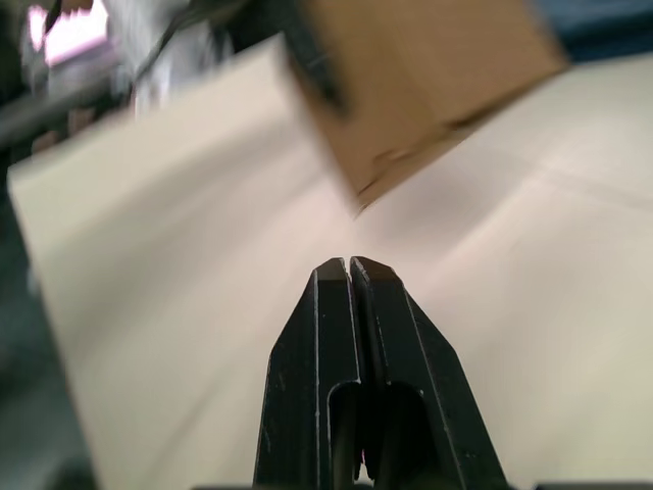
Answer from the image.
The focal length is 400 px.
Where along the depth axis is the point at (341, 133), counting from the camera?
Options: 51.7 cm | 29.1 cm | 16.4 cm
16.4 cm
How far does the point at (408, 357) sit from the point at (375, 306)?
1.2 cm
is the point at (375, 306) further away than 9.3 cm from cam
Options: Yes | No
No
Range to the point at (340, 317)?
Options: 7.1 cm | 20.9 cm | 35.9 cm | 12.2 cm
7.1 cm
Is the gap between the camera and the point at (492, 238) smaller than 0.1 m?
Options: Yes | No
No
